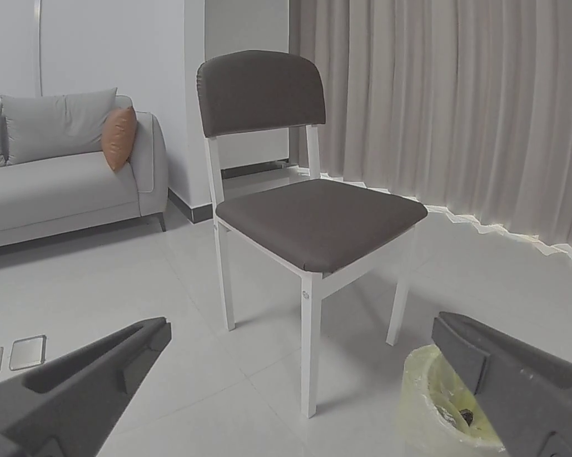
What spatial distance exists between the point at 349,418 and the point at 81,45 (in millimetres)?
2320

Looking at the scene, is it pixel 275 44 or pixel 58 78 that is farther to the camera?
pixel 275 44

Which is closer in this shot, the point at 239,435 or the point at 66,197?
the point at 239,435

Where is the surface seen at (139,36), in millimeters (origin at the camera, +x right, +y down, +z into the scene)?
(-1015, -1259, 1544)

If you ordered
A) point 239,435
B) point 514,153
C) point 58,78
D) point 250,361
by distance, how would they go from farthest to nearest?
point 58,78 → point 514,153 → point 250,361 → point 239,435

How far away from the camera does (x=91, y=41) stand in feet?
4.654

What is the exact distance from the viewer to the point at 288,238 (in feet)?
1.661

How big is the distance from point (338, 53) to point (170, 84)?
127.5cm

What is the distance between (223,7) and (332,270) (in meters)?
2.330

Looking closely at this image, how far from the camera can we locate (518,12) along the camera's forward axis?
0.948 meters

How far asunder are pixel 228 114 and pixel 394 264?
0.938 m

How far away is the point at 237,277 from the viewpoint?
1157 millimetres

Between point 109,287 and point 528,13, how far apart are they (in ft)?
7.609

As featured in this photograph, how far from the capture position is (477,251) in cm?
124.5

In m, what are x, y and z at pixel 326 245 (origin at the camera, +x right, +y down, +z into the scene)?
(0.066, 0.029, 0.473)

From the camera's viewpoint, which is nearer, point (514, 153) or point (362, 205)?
point (362, 205)

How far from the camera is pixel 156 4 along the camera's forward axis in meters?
1.336

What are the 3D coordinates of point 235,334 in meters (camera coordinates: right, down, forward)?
(-0.154, 0.330, 0.883)

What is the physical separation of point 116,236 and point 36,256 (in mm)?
435

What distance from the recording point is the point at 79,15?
50.93 inches

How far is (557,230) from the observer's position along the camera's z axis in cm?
113.5

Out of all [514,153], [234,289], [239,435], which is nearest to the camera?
[239,435]

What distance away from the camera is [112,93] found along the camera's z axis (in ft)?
4.981
